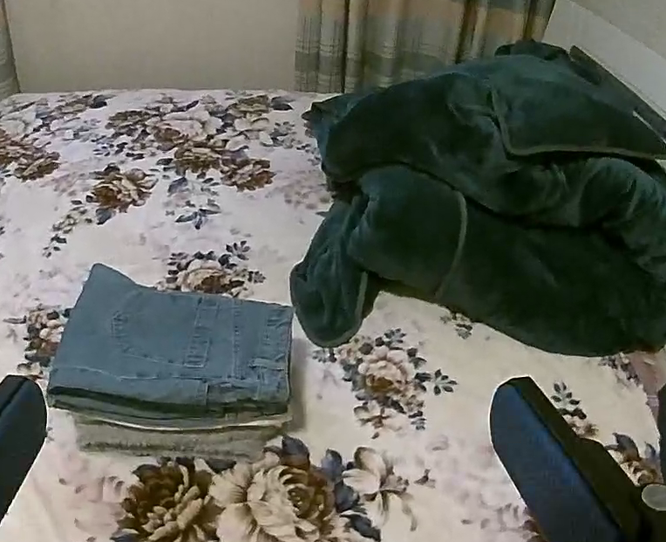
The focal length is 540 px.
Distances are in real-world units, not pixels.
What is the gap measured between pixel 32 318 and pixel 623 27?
1611 millimetres

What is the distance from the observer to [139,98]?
160.1 centimetres

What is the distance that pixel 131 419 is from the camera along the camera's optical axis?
0.662m

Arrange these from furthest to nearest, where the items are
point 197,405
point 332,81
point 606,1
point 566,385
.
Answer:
point 332,81, point 606,1, point 566,385, point 197,405

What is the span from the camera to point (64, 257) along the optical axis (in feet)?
3.362

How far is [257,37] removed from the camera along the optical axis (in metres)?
1.755

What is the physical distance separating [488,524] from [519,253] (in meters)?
0.485

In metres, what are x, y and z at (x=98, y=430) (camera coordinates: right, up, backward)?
(-0.328, -0.236, -0.697)

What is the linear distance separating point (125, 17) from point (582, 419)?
1.845 meters

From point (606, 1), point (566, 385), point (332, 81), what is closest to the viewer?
point (566, 385)

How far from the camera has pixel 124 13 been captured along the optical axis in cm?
165.5

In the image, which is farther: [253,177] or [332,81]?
[332,81]

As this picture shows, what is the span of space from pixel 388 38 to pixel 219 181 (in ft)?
2.885

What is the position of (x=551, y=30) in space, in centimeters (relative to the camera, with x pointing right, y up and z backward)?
(77.8, 79.7, -161.3)

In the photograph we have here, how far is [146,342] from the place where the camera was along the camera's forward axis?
2.297ft

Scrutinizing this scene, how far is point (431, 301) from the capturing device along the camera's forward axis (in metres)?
1.050

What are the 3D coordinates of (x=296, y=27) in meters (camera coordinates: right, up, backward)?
(-0.112, 0.845, -1.738)

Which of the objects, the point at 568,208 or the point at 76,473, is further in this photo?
the point at 568,208

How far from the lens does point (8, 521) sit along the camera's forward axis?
1.952ft

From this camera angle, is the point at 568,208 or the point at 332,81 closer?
the point at 568,208

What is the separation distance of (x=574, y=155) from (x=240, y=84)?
1.303m

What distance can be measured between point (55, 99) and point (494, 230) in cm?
147.3

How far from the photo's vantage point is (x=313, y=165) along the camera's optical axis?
4.449 feet
